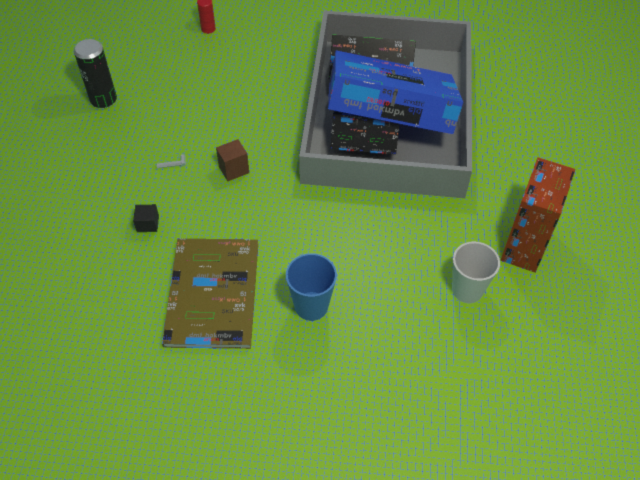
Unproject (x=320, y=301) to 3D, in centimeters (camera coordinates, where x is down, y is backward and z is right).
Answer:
(9.4, -116.9, 0.1)

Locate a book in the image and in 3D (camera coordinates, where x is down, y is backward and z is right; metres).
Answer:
(212, 294), at (0.089, -1.242, -0.175)

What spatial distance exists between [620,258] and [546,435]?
0.36m

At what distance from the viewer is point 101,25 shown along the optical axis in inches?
64.87

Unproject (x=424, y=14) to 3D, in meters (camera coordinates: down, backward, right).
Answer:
(-0.494, -1.676, 0.229)

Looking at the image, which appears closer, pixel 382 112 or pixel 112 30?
pixel 382 112

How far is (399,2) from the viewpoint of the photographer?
1.70m

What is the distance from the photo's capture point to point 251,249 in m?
1.29

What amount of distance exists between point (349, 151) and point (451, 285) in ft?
1.10

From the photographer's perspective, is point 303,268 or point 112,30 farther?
point 112,30

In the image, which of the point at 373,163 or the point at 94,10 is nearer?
the point at 373,163

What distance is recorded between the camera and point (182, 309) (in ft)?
4.02

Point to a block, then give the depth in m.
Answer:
(146, 218), 1.302 m

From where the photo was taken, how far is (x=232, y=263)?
1.28m

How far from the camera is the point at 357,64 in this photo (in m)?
1.38

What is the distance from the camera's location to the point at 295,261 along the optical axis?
46.65 inches

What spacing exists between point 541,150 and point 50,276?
0.92m

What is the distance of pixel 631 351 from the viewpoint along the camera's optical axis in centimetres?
120.1

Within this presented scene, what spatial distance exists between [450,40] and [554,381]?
2.478ft
